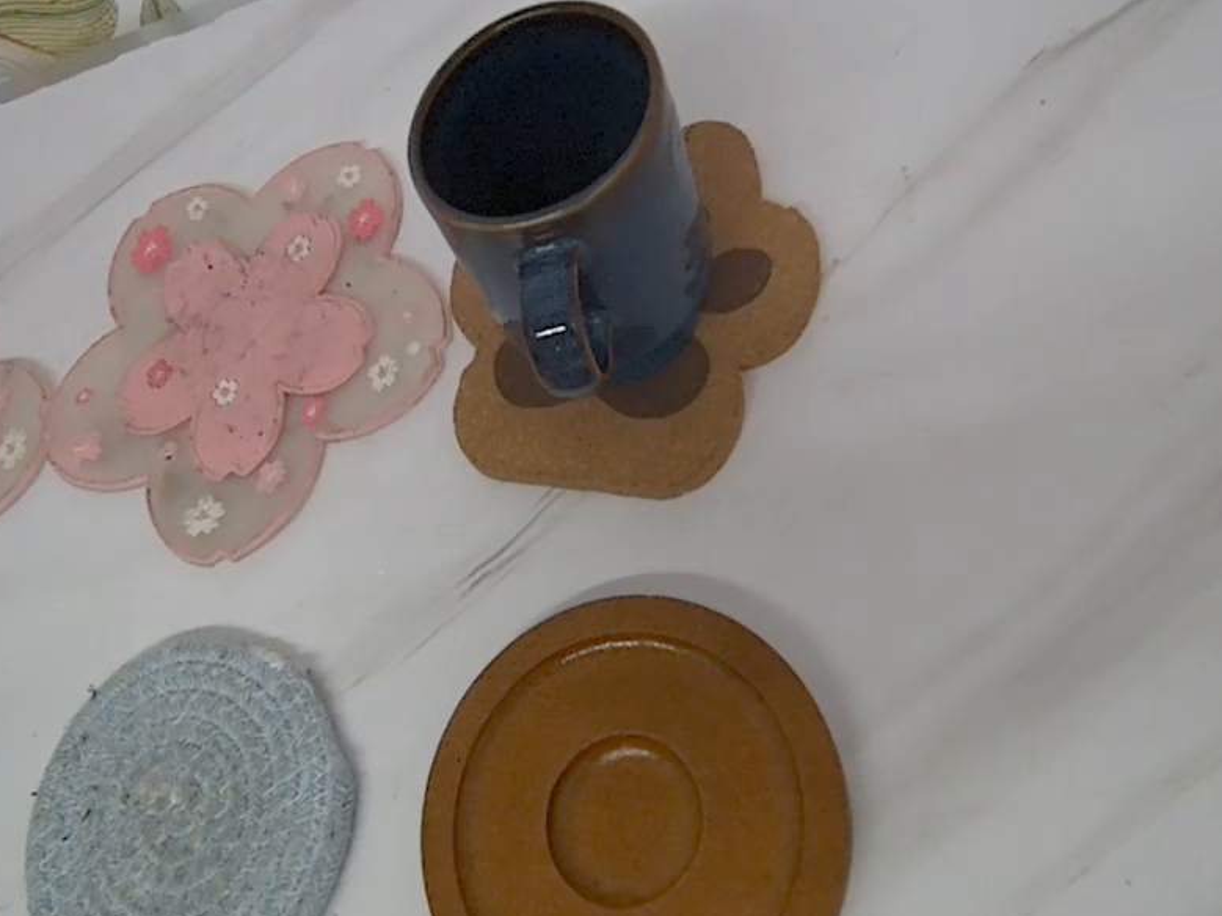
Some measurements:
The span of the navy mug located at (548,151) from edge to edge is 6 cm.
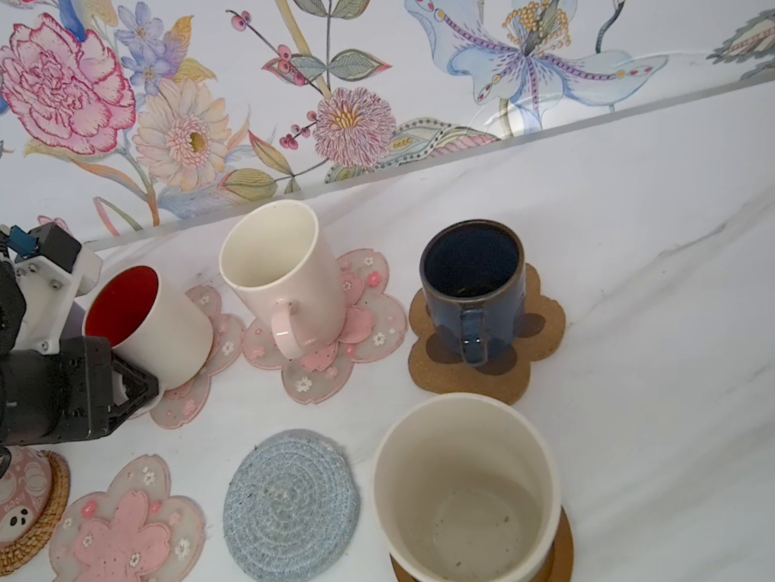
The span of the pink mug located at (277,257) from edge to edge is 7 cm.
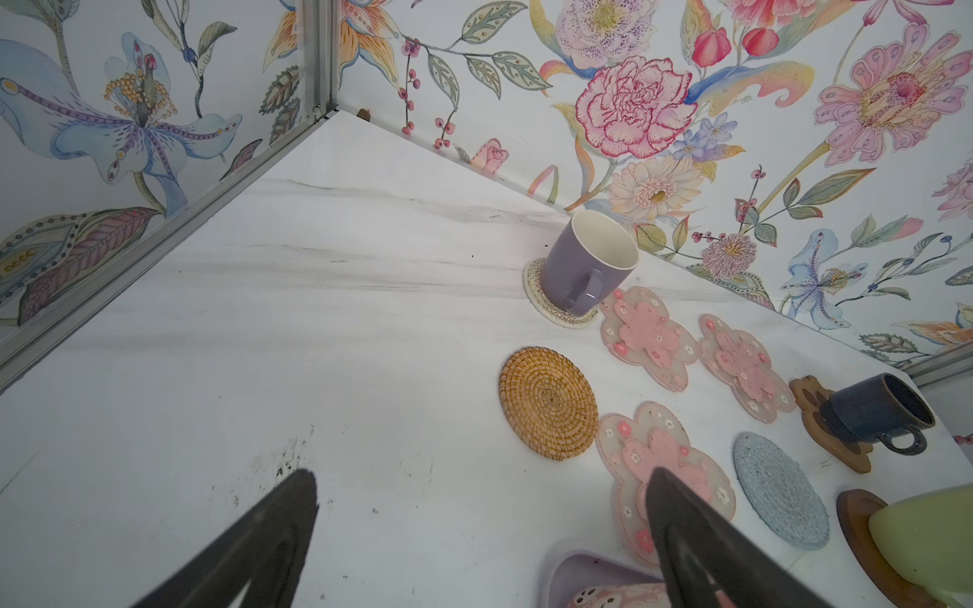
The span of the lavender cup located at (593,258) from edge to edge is 8 cm.
